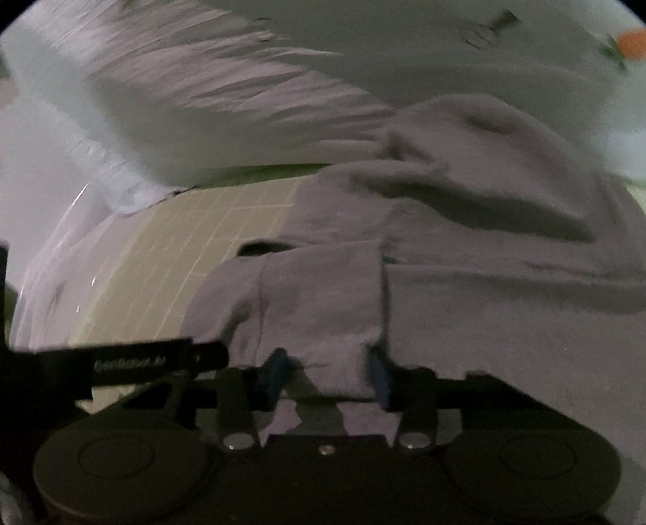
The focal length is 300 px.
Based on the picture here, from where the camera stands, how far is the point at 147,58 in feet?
0.704

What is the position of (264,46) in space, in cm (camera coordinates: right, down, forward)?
(-5.9, -21.2, 20.7)

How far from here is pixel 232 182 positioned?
0.360 meters

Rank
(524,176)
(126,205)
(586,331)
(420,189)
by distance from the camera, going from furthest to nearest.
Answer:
(126,205) → (420,189) → (524,176) → (586,331)

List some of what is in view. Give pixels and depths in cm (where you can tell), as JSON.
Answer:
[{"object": "garment", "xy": [464, 242], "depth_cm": 16.4}, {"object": "black bar", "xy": [121, 364]}]

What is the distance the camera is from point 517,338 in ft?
0.416

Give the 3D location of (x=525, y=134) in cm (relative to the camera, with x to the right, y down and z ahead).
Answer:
(12.8, -9.5, 14.8)

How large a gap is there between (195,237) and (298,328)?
215mm

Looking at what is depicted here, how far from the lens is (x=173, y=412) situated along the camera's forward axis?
0.062 metres

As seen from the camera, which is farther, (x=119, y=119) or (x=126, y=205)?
(x=126, y=205)

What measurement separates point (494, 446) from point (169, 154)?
1.459 ft

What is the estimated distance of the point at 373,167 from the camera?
0.191 meters

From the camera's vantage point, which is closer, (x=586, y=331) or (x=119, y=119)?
(x=586, y=331)

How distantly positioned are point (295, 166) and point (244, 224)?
9.5cm

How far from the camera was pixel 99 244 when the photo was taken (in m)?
0.444

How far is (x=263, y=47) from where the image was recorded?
0.208m

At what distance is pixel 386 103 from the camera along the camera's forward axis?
0.232m

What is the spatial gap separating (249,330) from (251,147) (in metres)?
0.234
